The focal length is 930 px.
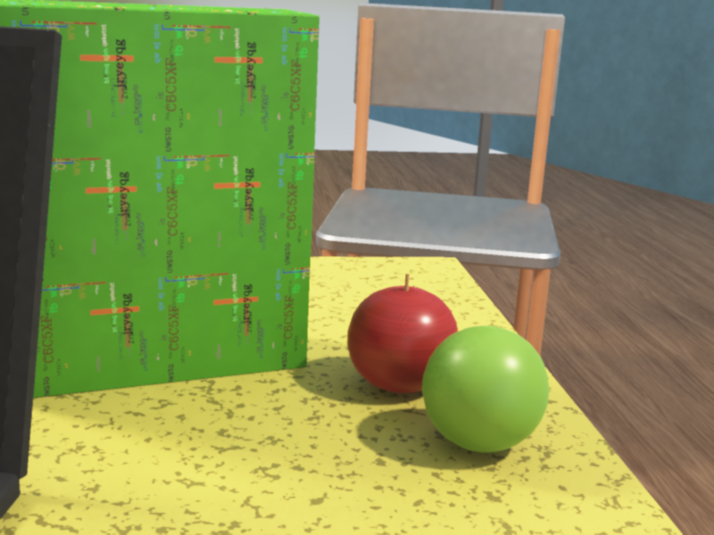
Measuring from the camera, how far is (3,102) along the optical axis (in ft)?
1.38

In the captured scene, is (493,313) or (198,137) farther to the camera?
(493,313)

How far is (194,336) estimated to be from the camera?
0.54 metres

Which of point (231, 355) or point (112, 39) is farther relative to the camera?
point (231, 355)

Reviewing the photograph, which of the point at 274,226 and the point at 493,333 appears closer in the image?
the point at 493,333

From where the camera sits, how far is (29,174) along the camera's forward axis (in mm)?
421

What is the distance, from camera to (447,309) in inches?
21.18

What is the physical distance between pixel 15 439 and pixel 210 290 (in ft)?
0.49

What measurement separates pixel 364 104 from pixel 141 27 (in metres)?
1.50

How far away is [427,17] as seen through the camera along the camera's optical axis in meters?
1.90

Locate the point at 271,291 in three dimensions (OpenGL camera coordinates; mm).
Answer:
(-51, -14, -551)

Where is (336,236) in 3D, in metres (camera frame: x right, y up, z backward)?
(-0.037, 0.055, -1.650)

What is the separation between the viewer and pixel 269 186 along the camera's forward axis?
530 mm

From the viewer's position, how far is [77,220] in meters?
0.50

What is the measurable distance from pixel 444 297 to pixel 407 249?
92.0 centimetres

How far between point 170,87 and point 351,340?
0.17 metres

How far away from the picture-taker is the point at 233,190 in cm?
52.3
